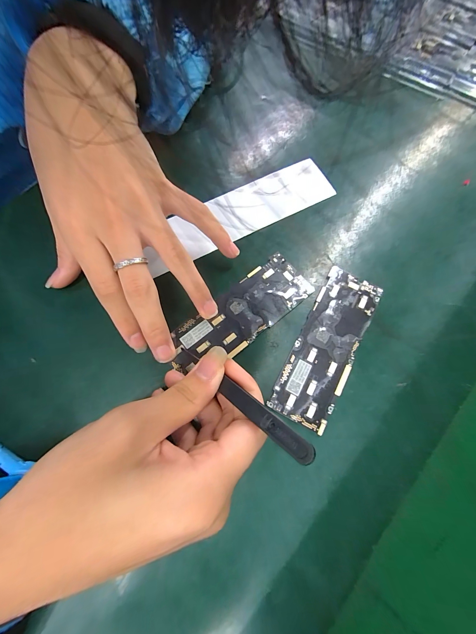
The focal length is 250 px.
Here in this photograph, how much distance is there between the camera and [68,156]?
0.488 ft

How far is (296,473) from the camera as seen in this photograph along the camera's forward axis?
6.80 inches

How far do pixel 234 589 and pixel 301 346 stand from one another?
0.16m

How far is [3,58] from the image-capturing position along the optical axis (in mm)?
160

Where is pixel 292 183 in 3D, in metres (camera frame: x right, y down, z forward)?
(0.079, -0.194, 0.366)

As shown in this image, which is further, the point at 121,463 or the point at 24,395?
the point at 24,395

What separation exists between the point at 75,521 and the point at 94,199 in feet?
0.54

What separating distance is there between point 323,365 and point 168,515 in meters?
0.14

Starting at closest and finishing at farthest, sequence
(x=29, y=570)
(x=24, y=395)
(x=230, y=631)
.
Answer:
(x=29, y=570), (x=230, y=631), (x=24, y=395)

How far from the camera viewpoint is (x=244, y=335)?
0.644 ft

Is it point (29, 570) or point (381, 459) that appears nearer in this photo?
point (29, 570)

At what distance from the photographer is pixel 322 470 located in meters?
0.17

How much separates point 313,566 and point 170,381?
0.480 ft

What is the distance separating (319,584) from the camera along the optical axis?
155mm

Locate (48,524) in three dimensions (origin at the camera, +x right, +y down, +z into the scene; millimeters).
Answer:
(-74, 81, 99)

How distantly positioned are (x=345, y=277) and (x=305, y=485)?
0.16 metres

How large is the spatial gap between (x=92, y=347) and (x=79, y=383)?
0.03m

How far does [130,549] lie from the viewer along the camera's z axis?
0.10m

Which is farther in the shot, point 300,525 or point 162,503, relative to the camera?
point 300,525

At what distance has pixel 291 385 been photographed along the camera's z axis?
187 mm

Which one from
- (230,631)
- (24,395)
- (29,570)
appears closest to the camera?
(29,570)

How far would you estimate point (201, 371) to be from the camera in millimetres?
150

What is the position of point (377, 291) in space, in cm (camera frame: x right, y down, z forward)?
(11.5, -2.1, 20.8)
